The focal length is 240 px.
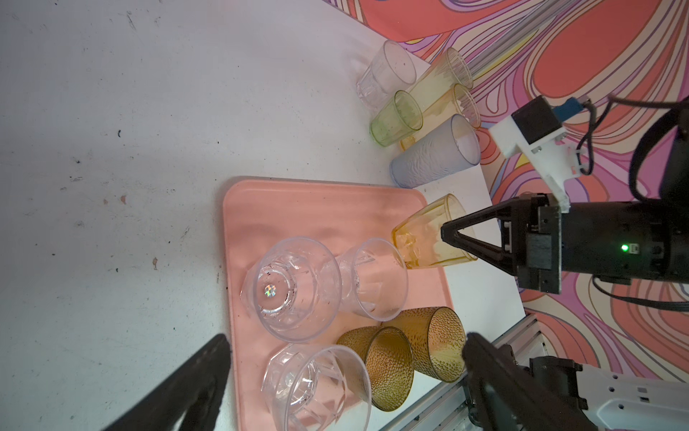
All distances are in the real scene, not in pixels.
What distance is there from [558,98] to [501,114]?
137 millimetres

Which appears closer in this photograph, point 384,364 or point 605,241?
point 605,241

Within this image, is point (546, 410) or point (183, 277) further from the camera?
point (183, 277)

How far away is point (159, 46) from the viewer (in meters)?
0.282

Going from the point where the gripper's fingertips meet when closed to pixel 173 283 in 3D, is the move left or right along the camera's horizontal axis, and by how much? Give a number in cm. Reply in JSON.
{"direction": "left", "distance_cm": 16.5}

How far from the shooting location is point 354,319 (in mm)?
332

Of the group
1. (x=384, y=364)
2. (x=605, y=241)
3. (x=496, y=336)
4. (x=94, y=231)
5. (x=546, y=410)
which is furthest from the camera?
(x=496, y=336)

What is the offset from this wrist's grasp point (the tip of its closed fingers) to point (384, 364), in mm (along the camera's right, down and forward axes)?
(47, 124, 199)

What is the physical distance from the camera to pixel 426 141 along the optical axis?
0.400 metres

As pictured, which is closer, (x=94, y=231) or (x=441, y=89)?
(x=94, y=231)

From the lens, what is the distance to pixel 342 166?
40.1 cm

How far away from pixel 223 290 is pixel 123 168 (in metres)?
0.146

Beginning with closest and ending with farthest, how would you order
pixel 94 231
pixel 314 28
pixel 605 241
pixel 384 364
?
pixel 605 241, pixel 94 231, pixel 384 364, pixel 314 28

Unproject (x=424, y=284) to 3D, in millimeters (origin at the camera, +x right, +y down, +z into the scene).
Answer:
(141, 124, 434)

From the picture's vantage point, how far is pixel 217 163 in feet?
0.936

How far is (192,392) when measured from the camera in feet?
0.241

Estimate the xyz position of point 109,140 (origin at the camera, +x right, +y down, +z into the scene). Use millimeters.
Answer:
(-228, -64, 232)

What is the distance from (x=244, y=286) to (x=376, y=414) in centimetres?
23.6

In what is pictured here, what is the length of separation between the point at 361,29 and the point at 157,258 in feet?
1.908

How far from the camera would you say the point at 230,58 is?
33.4 cm

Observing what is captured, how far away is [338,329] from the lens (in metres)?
0.314

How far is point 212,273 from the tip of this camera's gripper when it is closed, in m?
0.210

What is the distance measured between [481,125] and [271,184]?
753 mm

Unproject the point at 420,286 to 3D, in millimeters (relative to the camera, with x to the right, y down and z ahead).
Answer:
(131, 125, 426)

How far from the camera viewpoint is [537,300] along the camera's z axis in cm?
66.2

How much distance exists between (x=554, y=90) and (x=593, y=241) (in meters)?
0.656

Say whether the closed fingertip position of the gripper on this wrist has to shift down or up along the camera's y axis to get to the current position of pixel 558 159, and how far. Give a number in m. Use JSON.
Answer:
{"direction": "up", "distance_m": 0.092}
